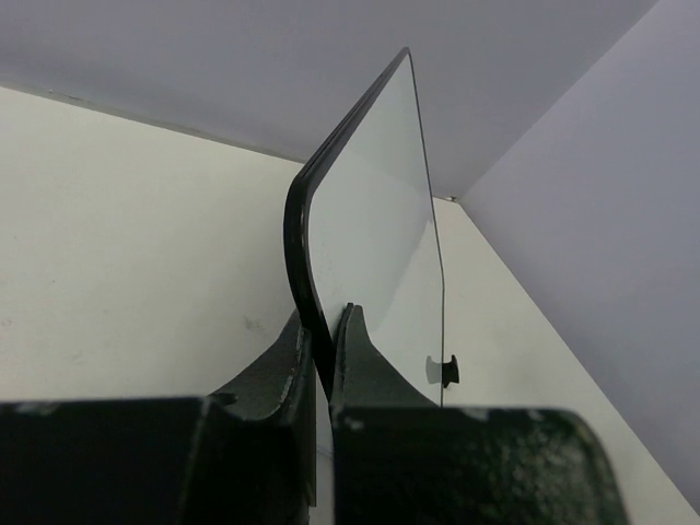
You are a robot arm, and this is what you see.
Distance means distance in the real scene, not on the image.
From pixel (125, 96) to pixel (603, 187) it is 77.1 centimetres.
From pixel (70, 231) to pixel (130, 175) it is 9.8 centimetres.
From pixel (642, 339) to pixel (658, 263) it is 13.2 centimetres.
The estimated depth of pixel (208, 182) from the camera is 46.4 centimetres.
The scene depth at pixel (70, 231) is 32.1 centimetres.
